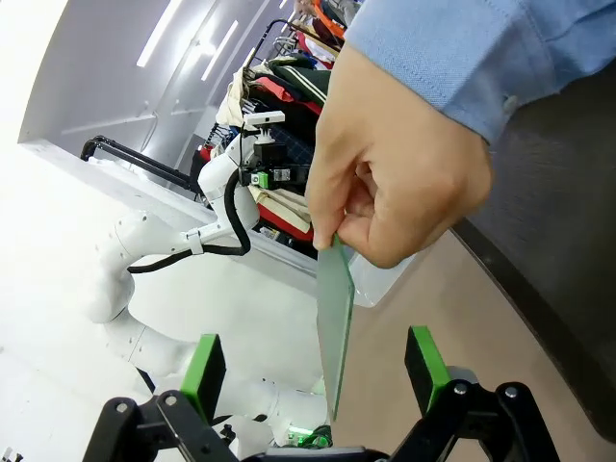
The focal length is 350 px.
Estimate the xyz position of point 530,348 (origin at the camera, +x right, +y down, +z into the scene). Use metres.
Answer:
(0.234, 0.116, 0.302)

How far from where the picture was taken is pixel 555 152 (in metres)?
0.37

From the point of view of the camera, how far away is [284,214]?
6.305ft

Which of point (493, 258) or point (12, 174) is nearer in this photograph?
point (493, 258)

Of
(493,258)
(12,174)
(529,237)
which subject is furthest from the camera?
(12,174)

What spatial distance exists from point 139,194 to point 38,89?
3.088ft

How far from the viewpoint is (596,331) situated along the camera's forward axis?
236 mm

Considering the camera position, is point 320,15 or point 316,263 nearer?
point 316,263

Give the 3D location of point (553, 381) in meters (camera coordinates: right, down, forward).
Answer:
(0.236, 0.137, 0.255)

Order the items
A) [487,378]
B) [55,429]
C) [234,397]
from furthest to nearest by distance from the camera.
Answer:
[55,429]
[234,397]
[487,378]

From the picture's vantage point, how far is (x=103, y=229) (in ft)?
5.67

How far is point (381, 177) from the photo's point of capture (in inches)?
6.17

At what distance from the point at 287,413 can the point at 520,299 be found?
683 millimetres

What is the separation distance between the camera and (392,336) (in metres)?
0.56

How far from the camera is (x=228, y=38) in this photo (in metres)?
4.78

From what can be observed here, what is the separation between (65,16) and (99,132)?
4.644 ft

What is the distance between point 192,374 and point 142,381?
253.4 cm

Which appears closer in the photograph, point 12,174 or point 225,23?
point 12,174

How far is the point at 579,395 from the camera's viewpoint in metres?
0.22

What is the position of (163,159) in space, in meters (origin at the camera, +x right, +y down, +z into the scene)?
(-2.211, -1.210, 4.874)

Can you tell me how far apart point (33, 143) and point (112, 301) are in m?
1.71

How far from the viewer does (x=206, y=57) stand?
4367 millimetres

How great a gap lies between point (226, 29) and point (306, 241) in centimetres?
396.3
